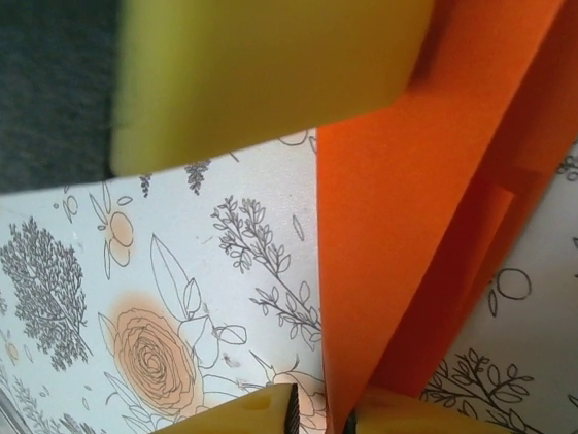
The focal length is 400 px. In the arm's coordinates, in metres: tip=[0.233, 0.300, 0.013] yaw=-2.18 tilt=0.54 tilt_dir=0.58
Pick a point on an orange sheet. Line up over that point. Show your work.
Orange sheet: at (432, 180)
Spot straight below the gripper: (327, 392)
Gap right in the image ≈ 0.024 m
Gap up in the image ≈ 0.052 m
Image right, in the arm's axes = (cos(yaw), sin(yaw)) = (cos(-2.18), sin(-2.18)) = (-0.572, -0.820)
Image up, in the arm's axes = (-sin(yaw), cos(yaw)) = (0.820, -0.572)
Move = gap right × image right + gap up × image up = 0.024 × (-0.572, -0.820) + 0.052 × (0.820, -0.572) = (0.029, -0.049) m
New position = tip + move = (0.233, 0.300) + (0.029, -0.049) = (0.262, 0.251) m
Distance to move = √(0.029² + (-0.049)²) = 0.057 m
Lined up already (within 0.02 m)? 0.057 ≥ 0.02, so no
